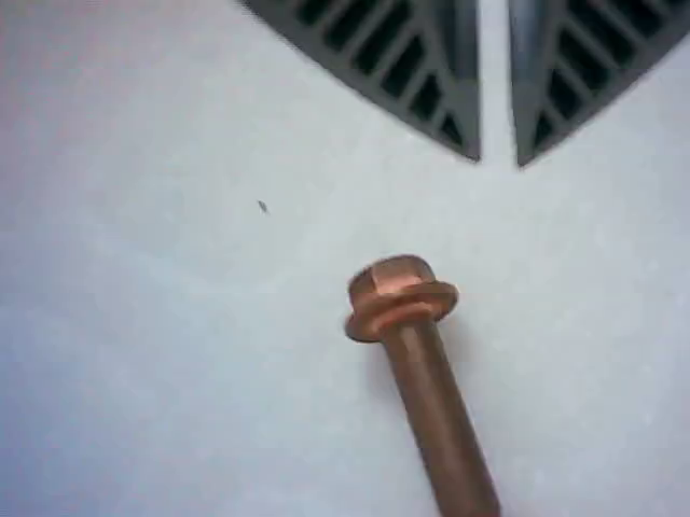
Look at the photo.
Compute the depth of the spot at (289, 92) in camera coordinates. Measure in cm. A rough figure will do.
17 cm
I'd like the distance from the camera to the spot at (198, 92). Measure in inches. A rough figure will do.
7 in
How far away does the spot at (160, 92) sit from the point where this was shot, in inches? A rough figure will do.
7 in
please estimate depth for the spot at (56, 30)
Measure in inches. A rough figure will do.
6 in
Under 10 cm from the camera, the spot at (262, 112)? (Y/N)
N
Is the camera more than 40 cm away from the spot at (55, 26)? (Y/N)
N
